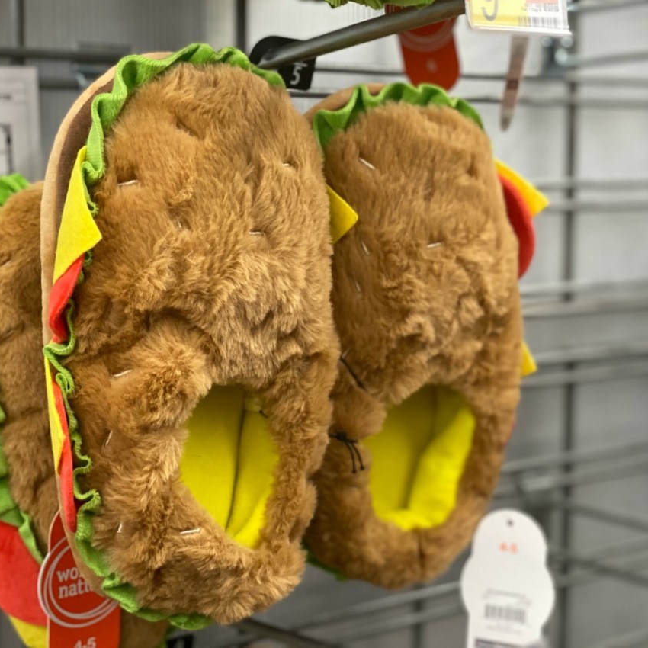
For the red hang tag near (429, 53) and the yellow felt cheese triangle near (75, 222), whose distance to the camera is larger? The red hang tag
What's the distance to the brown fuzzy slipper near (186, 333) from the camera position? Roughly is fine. ~541 mm
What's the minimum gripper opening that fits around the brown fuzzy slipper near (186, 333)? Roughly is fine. ~125 mm
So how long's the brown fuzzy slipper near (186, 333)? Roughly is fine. ~253 mm
